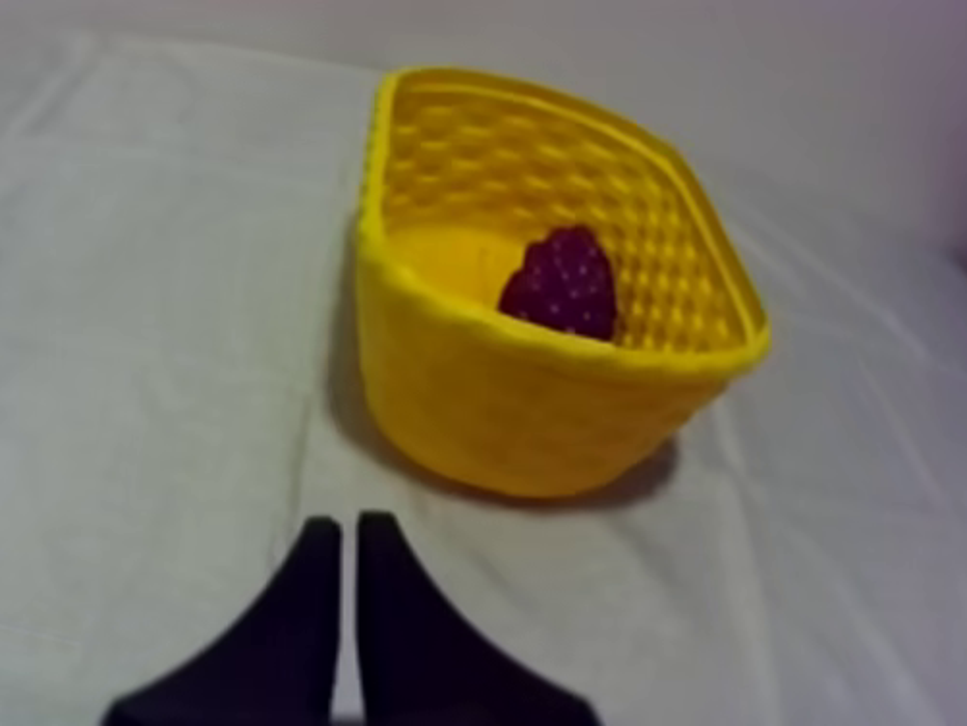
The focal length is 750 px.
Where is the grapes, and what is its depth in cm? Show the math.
Position in the image: (562, 282)
Edge pixels: (523, 263), (615, 292)
Size in the image = √((615 − 523)² + (292 − 263)²) = 96 px
Physical size ≈ 5.1 cm
Depth = focal length × physical size ÷ size in the image = 750 × 5.1 ÷ 96 = 39.8 cm
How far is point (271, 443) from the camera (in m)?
0.33
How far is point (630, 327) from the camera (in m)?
0.40
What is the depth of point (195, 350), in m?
0.36
